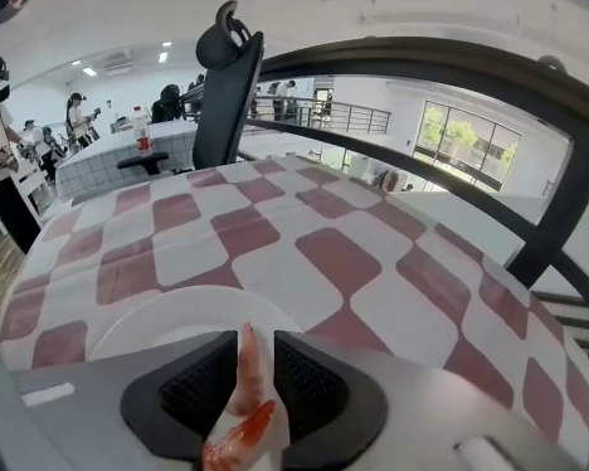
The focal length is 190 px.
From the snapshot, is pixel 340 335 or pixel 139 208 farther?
pixel 139 208

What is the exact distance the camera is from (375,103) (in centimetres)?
539.8

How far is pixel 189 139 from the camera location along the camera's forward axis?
0.79 meters

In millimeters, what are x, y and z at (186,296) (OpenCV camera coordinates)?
(-79, 46, 123)

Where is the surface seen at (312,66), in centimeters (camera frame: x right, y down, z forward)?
(6.5, -43.1, 40.0)

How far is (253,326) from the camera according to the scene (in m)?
0.12

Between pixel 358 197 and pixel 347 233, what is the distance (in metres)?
0.11

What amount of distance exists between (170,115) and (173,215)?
2.18 metres

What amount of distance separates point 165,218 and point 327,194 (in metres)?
0.24

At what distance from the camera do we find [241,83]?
0.39 m

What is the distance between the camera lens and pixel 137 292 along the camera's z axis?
0.415 ft

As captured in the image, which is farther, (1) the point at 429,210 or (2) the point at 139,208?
(1) the point at 429,210

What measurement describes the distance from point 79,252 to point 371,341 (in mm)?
320

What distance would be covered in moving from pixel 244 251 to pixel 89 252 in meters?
0.19

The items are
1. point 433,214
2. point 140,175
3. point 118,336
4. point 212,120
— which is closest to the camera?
point 118,336

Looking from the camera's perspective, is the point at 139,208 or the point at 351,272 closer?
the point at 351,272

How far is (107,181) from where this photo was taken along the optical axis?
2.016ft

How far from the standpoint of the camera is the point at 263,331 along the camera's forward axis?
123 millimetres

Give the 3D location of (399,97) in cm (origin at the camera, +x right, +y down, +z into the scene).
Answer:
(365.3, -447.3, 531.7)

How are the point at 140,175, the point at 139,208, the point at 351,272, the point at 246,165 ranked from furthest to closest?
the point at 140,175, the point at 246,165, the point at 139,208, the point at 351,272

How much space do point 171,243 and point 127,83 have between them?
26.343 feet

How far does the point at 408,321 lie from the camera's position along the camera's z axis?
0.14 metres

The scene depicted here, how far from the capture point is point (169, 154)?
2.499 feet
